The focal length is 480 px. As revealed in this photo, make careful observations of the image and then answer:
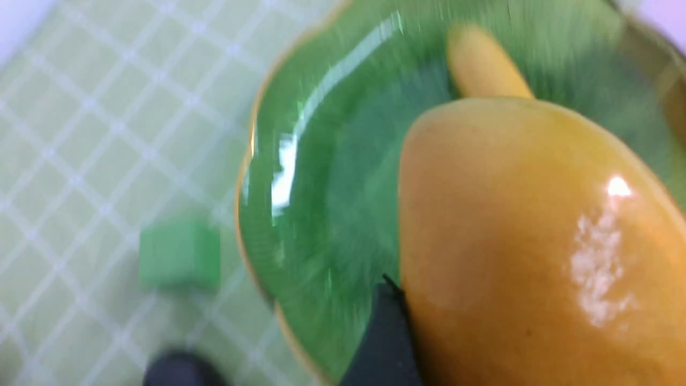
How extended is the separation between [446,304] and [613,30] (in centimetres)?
22.6

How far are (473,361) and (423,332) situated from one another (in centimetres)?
1.2

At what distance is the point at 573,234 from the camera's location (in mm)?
77

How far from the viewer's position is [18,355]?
1.071 feet

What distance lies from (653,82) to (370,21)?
15.4 cm

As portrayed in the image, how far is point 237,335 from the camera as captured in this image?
293mm

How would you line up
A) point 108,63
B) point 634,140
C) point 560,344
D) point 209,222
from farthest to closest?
point 108,63 > point 209,222 > point 634,140 > point 560,344

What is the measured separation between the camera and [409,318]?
96 millimetres

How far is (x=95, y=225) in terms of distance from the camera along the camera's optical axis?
1.134 feet

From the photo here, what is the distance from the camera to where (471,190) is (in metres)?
0.085

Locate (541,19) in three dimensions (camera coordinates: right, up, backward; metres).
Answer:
(0.106, 0.098, -0.265)

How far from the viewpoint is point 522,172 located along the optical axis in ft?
0.270

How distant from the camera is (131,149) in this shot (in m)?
0.360

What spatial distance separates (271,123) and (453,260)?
21.5 centimetres

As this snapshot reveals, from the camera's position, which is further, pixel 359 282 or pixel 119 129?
pixel 119 129

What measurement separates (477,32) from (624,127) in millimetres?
91

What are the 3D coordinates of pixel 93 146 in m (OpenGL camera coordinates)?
(-0.193, 0.040, -0.371)

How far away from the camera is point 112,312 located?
1.049 ft

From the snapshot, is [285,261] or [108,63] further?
[108,63]

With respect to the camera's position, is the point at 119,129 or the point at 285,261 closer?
the point at 285,261

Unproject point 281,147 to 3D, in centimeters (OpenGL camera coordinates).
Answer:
(-3.8, 3.0, -27.9)

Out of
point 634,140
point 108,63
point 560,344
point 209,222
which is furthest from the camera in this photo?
point 108,63

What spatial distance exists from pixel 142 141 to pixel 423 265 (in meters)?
0.320
